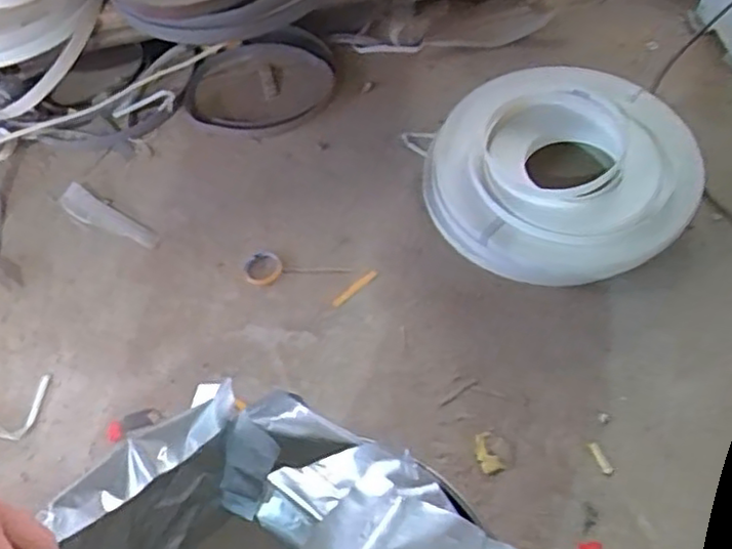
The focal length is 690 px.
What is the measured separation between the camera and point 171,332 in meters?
0.988

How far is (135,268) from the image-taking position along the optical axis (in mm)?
1066

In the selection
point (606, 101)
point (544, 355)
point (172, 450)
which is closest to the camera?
point (172, 450)

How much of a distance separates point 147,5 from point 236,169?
289mm

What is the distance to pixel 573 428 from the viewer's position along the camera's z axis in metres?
0.910

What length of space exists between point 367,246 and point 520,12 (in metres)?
0.701

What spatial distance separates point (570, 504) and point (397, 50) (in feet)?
2.867

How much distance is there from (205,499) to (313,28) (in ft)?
3.595

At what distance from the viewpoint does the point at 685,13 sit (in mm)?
1434

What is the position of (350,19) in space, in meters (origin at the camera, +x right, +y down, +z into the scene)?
(-0.031, -0.498, 1.345)

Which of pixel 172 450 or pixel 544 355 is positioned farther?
pixel 544 355

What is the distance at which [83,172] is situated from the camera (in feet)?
3.808

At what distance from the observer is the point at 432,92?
1.284 meters

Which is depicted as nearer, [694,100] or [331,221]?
[331,221]

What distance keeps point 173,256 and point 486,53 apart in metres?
0.750

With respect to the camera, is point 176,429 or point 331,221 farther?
point 331,221

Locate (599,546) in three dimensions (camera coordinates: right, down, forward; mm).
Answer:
(279, 326, 824)

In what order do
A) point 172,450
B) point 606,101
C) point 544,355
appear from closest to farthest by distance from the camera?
point 172,450 < point 544,355 < point 606,101

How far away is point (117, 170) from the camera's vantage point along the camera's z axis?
45.99 inches

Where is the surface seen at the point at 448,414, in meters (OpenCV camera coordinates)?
(0.110, 0.187, 0.919)

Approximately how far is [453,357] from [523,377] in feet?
0.323

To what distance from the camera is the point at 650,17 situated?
4.736ft

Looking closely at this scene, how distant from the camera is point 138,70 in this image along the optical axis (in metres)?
1.253
